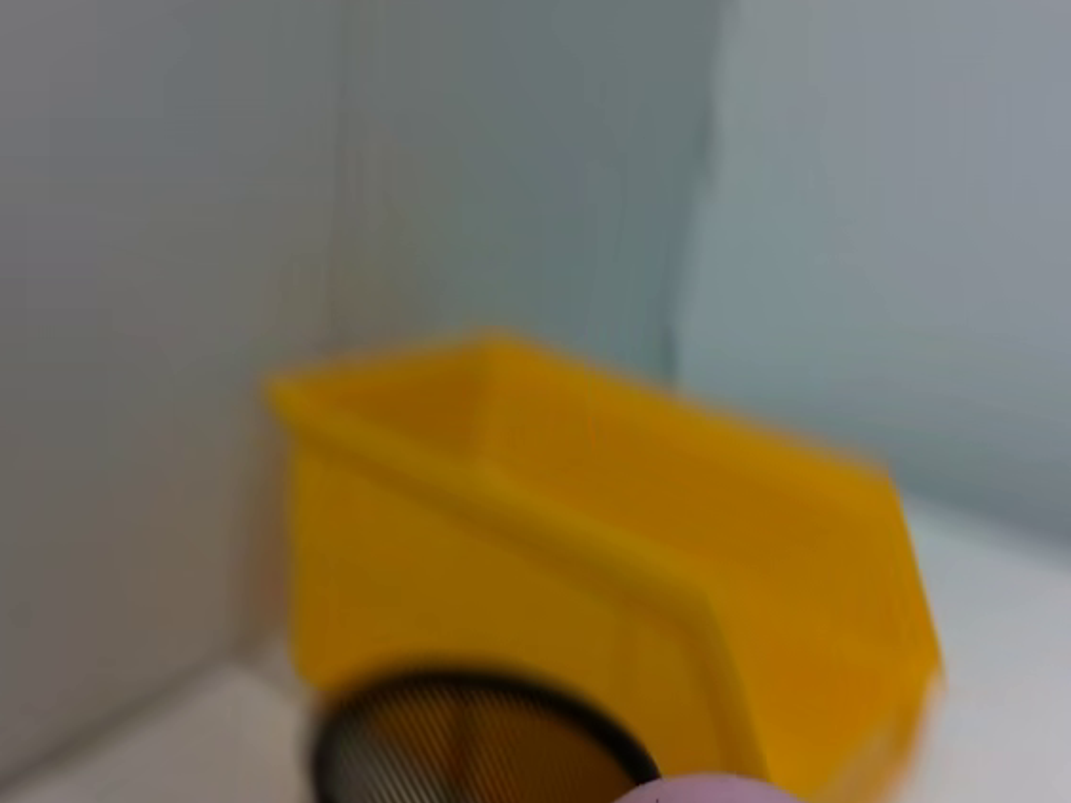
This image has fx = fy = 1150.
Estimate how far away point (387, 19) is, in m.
0.456
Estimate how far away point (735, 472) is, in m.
0.446
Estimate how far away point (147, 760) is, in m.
0.396
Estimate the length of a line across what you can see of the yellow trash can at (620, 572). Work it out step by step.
Physical size ~ 24.3 cm
Opposite edges: (291, 476), (938, 665)
Apparent size = sqrt((938 - 291)**2 + (665 - 476)**2) = 674 px
